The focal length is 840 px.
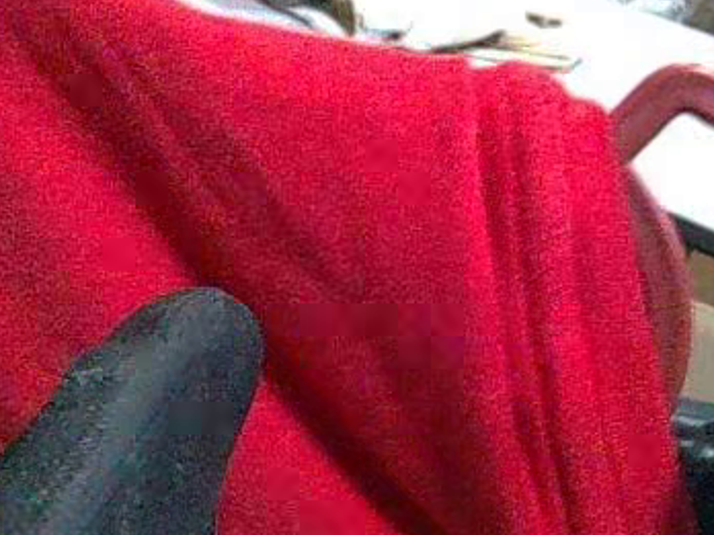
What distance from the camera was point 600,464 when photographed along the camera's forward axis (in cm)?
9.6

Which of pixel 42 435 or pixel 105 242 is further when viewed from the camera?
pixel 105 242

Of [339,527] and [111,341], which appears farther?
[339,527]

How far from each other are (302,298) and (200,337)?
0.02 meters

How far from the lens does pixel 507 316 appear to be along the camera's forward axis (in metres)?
0.10

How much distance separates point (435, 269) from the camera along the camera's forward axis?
4.01 inches

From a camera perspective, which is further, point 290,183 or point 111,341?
point 290,183

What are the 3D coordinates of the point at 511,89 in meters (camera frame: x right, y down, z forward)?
(0.020, -0.023, 0.104)

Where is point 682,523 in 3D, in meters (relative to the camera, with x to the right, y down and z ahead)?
(0.039, 0.031, 0.096)

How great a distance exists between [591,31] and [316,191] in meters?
0.88

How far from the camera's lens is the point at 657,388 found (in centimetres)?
10.0

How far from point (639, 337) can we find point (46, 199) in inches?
3.11

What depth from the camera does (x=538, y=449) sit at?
0.10 meters

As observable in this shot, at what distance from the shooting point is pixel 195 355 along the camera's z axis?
83mm

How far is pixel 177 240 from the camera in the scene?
11.3cm

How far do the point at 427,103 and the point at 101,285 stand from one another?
4.9cm

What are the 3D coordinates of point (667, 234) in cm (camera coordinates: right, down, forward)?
(4.4, -0.5, 11.3)

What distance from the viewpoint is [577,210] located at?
4.02 inches

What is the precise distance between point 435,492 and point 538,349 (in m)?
0.02

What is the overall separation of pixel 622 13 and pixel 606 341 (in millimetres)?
1029

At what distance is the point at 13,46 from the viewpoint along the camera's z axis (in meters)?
0.12
